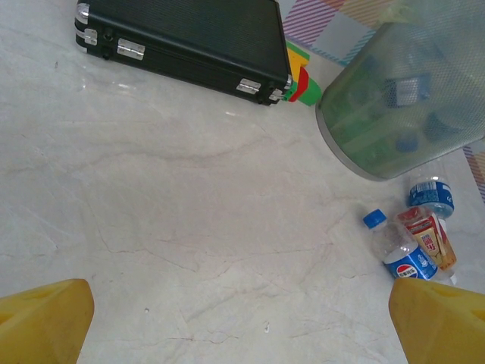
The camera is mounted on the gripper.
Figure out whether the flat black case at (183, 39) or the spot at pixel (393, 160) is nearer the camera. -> flat black case at (183, 39)
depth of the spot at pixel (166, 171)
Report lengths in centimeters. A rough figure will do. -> 37
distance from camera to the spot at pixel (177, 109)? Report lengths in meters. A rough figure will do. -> 0.41
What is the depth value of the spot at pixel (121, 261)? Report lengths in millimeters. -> 299
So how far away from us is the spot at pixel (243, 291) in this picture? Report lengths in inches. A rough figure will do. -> 13
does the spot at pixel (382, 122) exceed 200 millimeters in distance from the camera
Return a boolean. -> True
